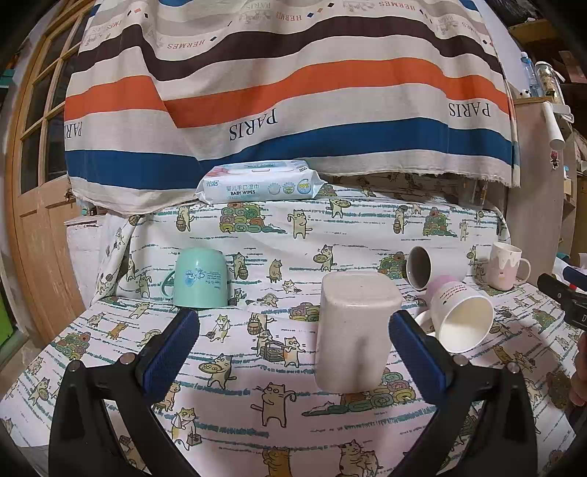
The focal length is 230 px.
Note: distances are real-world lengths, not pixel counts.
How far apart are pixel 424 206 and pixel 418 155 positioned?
10.9 centimetres

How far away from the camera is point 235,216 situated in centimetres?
36.8

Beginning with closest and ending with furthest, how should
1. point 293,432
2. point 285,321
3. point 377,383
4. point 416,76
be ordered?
point 293,432 → point 377,383 → point 285,321 → point 416,76

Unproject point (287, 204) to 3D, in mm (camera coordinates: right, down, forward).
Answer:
(-9, -69, 377)

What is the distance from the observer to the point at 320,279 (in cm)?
41.8

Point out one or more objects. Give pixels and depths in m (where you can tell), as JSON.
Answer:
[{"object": "mint mug", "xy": [198, 279], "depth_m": 0.306}, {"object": "wooden door", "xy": [33, 183]}, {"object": "beige speckled cup", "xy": [354, 330], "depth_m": 0.161}, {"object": "striped cloth", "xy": [294, 91], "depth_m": 0.376}]

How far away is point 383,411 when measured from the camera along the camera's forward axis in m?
0.15

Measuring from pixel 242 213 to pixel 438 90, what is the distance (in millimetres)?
477

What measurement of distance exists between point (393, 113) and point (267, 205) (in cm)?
31.4

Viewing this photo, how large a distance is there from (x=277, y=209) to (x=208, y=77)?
289mm

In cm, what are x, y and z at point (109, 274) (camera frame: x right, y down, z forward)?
(-33.5, 5.4, 31.1)

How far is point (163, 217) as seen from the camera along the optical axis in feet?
1.15

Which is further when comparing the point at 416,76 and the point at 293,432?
the point at 416,76

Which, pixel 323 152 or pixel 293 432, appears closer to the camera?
pixel 293 432

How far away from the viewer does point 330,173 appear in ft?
1.50

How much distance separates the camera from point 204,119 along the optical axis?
0.36 m

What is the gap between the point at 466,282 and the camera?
0.42 metres

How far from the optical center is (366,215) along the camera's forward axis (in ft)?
1.29
